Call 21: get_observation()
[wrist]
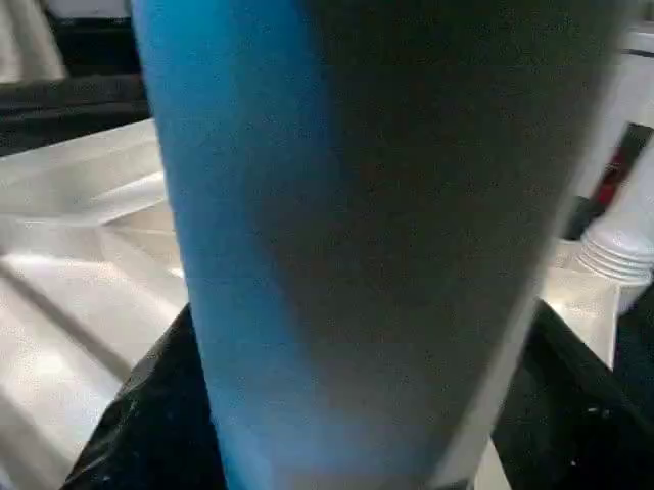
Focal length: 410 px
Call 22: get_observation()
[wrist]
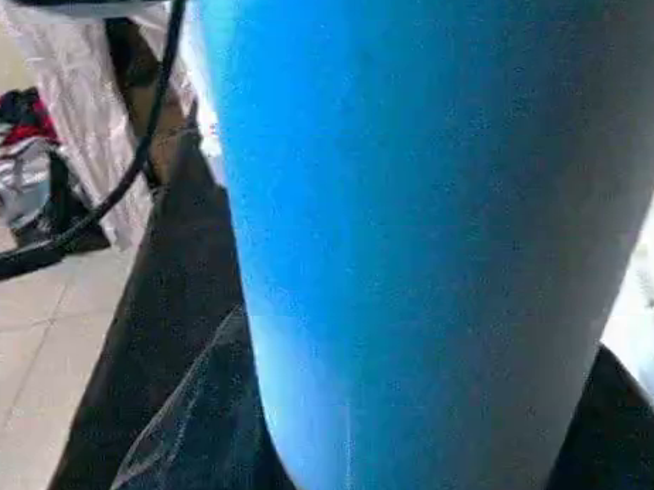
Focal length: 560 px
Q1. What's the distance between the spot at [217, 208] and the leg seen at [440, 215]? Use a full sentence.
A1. Going straight from the spot at [217, 208] to the leg seen at [440, 215] covers 15.3 inches.

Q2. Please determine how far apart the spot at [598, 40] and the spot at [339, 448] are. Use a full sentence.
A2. The segment joining the spot at [598, 40] and the spot at [339, 448] has a length of 1.8 inches.

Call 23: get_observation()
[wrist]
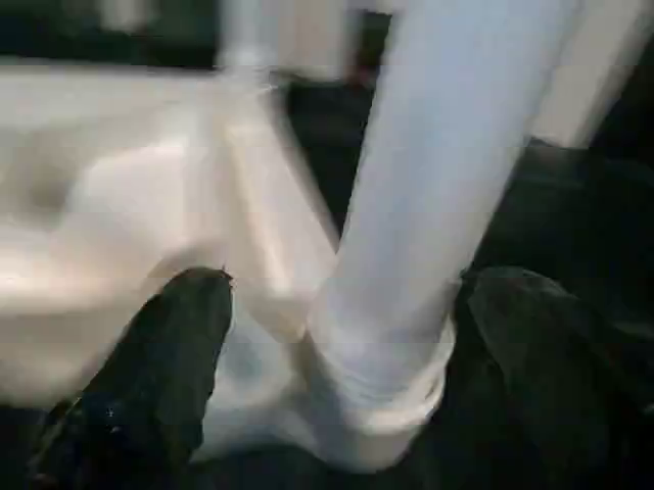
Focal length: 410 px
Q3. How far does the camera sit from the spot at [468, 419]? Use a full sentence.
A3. From where the picture was taken, the spot at [468, 419] is about 6.8 inches away.

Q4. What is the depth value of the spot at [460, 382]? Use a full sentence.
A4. The image puts the spot at [460, 382] at a depth of 7.3 inches.

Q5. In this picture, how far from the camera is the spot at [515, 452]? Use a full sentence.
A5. Measured from the camera, the spot at [515, 452] is 6.4 inches away.

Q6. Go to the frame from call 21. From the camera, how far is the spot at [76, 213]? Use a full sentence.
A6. The spot at [76, 213] lies at roughly 13.3 inches from the camera.

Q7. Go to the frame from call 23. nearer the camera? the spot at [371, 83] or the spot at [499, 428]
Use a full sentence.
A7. In the depth comparison of the spot at [371, 83] and the spot at [499, 428], the closer one is the spot at [499, 428].

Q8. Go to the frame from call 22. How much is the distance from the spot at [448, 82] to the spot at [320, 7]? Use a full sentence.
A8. A string stretched from the spot at [448, 82] to the spot at [320, 7] would measure 0.4 inches.

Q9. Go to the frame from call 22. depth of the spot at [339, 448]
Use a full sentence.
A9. The z-distance from the camera to the spot at [339, 448] is 2.4 inches.

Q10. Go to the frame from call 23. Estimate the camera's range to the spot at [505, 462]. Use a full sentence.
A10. Looking through the camera, the spot at [505, 462] is about 6.3 inches away.

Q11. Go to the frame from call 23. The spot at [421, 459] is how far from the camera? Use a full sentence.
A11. Measured from the camera, the spot at [421, 459] is 6.2 inches away.

